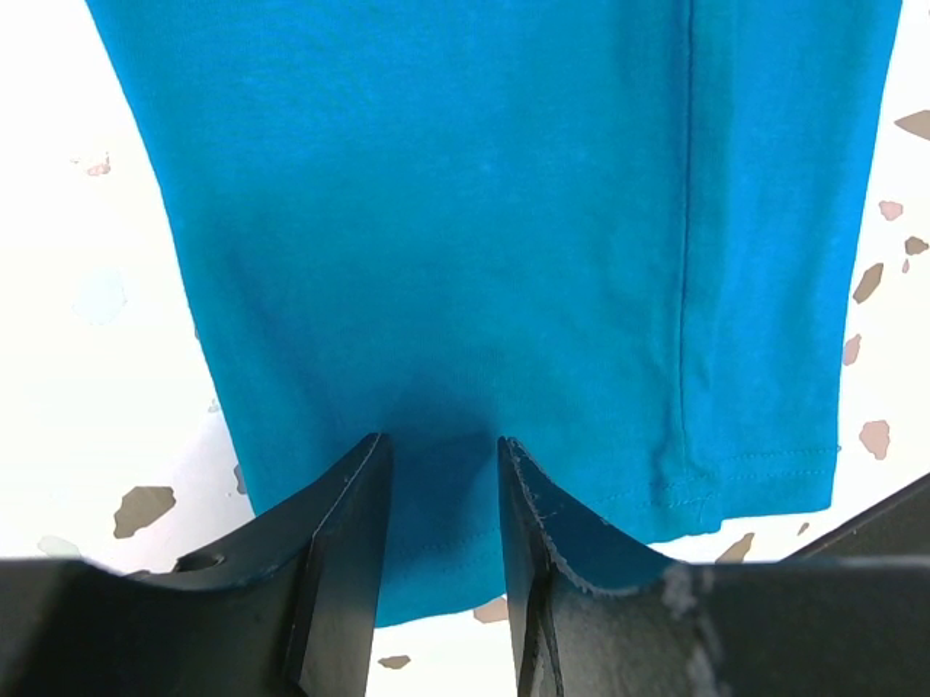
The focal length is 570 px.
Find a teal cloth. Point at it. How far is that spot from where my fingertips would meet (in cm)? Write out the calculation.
Where the fingertips would meet: pixel (443, 446), depth: about 14.8 cm
Teal cloth: pixel (557, 225), depth: about 14.6 cm
Ahead = object depth - fingertip depth = 14.6 - 14.8 = -0.2 cm
Right of the fingertips: about 2.9 cm
Down from the fingertips: about -5.7 cm
Straight-line distance = sqrt(ahead^2 + right^2 + down^2) = sqrt((-0.2)^2 + 2.9^2 + (-5.7)^2) = 6.4 cm
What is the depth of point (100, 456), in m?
0.14
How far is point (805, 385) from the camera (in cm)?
17.5
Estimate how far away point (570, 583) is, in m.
0.06
